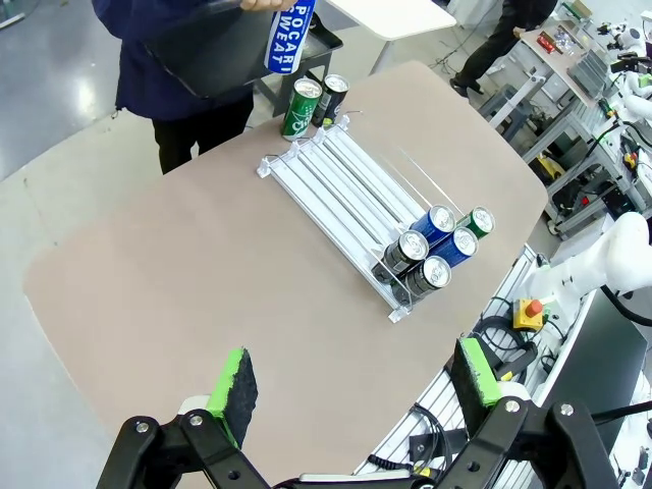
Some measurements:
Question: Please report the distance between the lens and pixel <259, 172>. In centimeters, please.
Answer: about 67.0 cm

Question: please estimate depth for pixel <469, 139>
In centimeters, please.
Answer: about 93.4 cm

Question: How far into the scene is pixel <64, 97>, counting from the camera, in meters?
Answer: about 1.581 m

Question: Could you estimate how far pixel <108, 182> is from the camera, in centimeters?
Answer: about 148.0 cm

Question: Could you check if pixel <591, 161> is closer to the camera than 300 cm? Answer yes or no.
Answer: yes

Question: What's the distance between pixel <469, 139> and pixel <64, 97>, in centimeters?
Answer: about 205.0 cm

